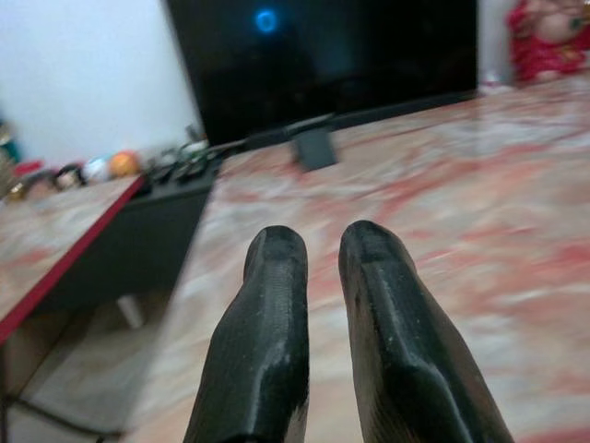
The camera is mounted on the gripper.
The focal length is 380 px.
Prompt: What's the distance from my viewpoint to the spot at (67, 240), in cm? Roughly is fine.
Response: 57 centimetres

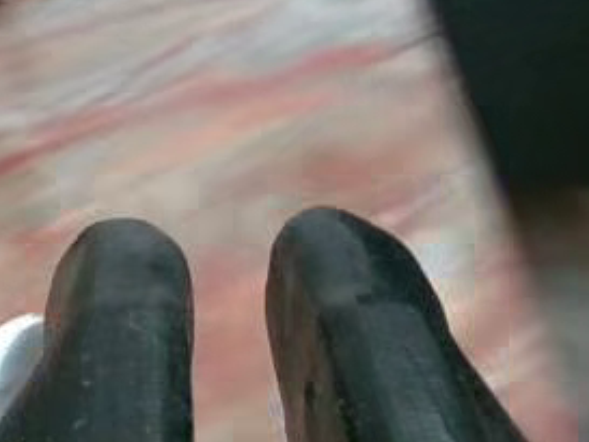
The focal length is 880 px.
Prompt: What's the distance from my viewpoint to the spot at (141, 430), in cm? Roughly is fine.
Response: 6 centimetres

